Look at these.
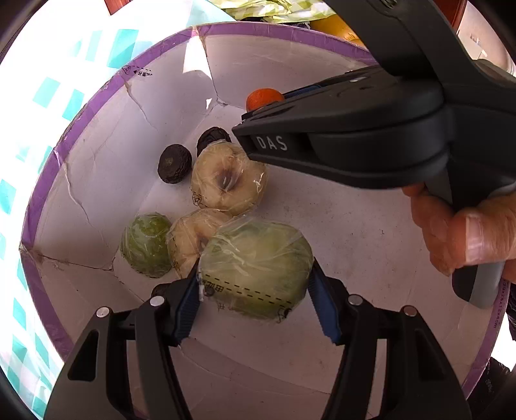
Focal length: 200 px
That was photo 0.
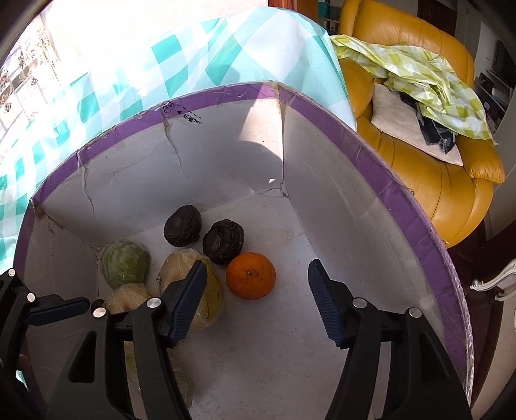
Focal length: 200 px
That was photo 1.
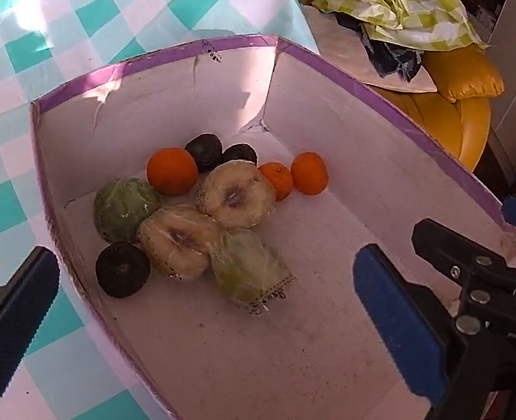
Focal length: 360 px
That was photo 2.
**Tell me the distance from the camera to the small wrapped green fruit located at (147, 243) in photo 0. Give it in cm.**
The camera sees the small wrapped green fruit located at (147, 243) in photo 0 at a depth of 13.9 centimeters.

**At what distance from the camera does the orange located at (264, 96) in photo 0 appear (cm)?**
Seen from the camera, the orange located at (264, 96) in photo 0 lies at a depth of 13.4 centimeters.

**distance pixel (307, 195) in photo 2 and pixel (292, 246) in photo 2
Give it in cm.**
Pixel (292, 246) in photo 2 lies at a distance from pixel (307, 195) in photo 2 of about 6.3 centimeters.

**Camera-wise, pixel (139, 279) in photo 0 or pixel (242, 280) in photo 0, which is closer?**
Comparing pixel (139, 279) in photo 0 with pixel (242, 280) in photo 0, the nearer to the camera is pixel (242, 280) in photo 0.

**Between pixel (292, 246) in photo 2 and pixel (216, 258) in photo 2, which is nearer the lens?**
Of pixel (216, 258) in photo 2 and pixel (292, 246) in photo 2, the one in front from the camera's view is pixel (216, 258) in photo 2.

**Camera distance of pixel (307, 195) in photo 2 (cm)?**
Pixel (307, 195) in photo 2 has a depth from the camera of 35.4 centimeters.

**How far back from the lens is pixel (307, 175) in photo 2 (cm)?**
Pixel (307, 175) in photo 2 appears at a camera distance of 33.2 centimeters.

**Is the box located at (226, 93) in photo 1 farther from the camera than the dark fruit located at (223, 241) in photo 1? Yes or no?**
no

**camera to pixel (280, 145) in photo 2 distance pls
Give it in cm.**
Along the camera's viewing axis, pixel (280, 145) in photo 2 is 38.6 centimeters out.

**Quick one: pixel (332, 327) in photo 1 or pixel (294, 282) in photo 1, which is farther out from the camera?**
Of the two, pixel (294, 282) in photo 1 and pixel (332, 327) in photo 1, the farther is pixel (294, 282) in photo 1.

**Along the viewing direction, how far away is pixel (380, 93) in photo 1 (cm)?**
The distance from the camera to pixel (380, 93) in photo 1 is 60.8 centimeters.

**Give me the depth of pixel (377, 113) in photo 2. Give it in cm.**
The distance from the camera to pixel (377, 113) in photo 2 is 28.8 centimeters.

